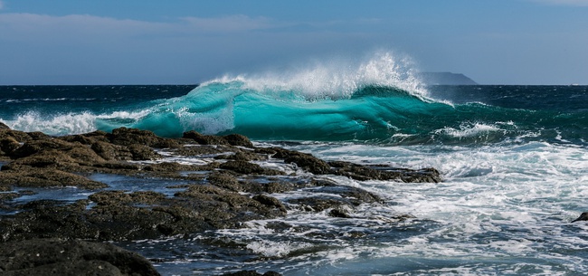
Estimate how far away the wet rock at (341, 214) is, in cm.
962.5
